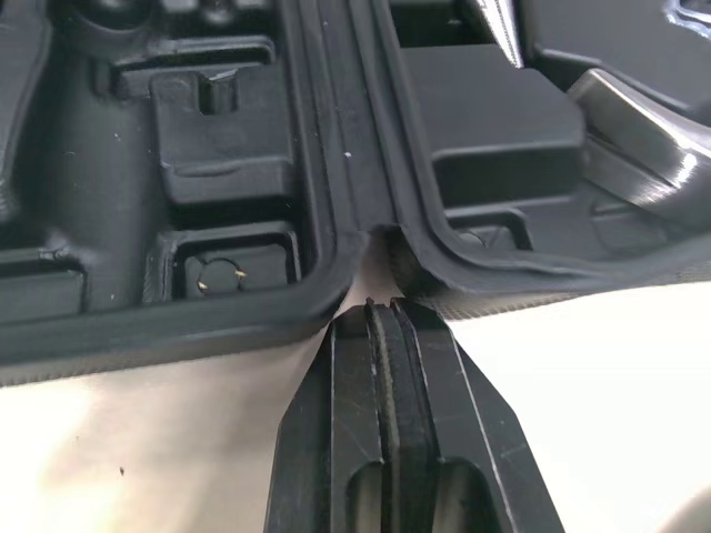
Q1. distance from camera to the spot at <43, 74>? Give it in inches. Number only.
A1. 3.9

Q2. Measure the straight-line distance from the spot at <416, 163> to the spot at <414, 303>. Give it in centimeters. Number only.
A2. 2.8

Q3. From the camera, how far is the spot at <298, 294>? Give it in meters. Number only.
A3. 0.075

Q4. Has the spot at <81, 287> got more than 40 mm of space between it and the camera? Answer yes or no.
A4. Yes.

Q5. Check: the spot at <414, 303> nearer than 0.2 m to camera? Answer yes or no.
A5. Yes.

